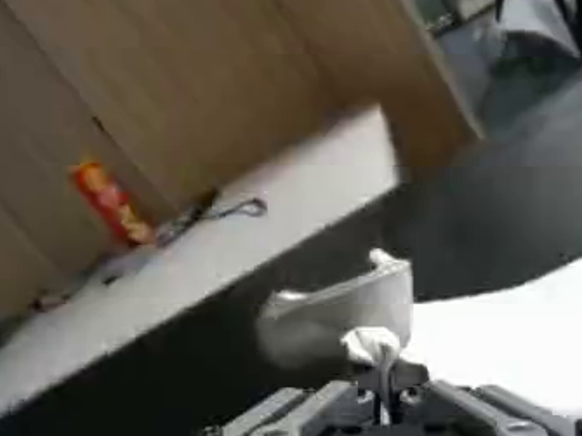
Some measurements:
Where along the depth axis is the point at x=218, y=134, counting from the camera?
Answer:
56in
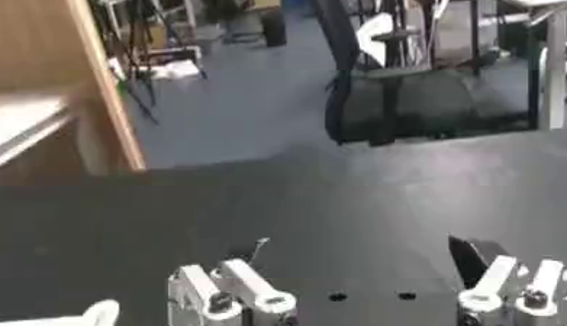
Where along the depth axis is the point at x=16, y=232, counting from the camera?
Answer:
23in
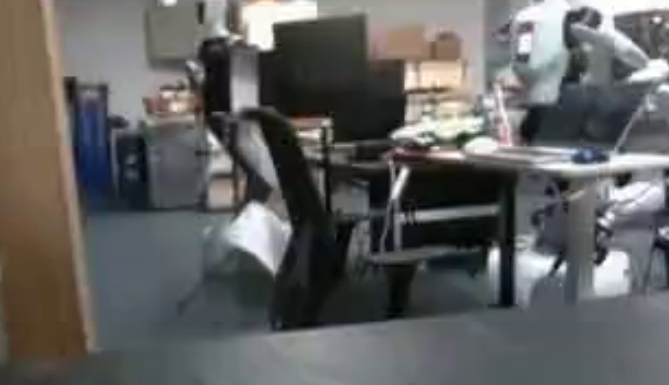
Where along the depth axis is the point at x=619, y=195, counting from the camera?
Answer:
91in
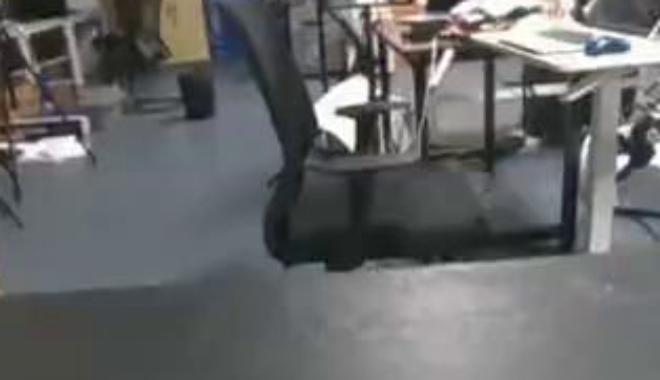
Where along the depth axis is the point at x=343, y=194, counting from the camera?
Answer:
65in
